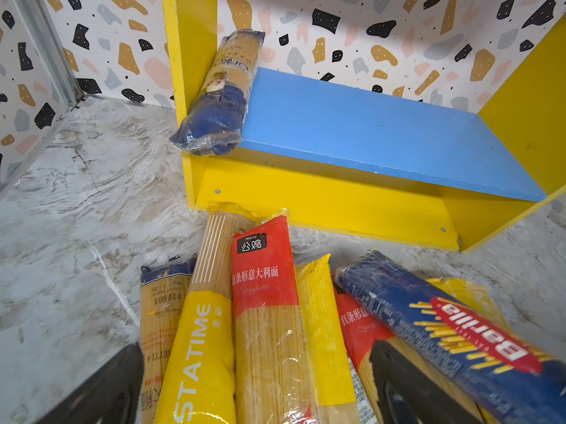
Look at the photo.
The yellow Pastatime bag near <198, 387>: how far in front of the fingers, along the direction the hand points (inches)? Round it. 3 inches
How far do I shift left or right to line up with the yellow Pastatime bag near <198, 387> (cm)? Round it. left by 5 centimeters
